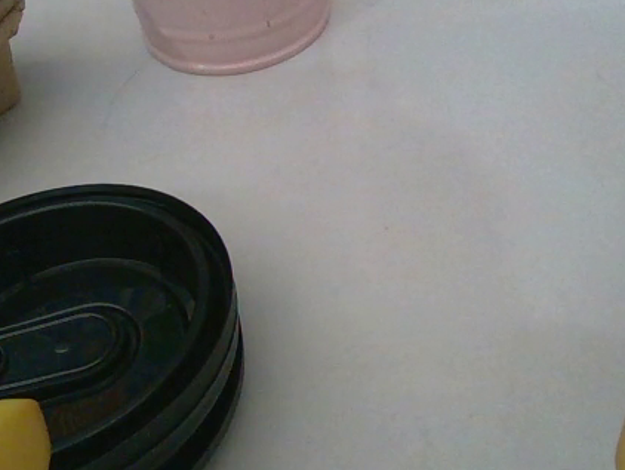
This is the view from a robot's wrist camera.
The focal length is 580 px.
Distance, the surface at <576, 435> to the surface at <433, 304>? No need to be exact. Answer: My estimate is 52 millimetres.
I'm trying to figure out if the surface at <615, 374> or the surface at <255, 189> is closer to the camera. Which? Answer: Should be the surface at <615, 374>.
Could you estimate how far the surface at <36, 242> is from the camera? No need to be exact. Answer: The depth is 166 millimetres.
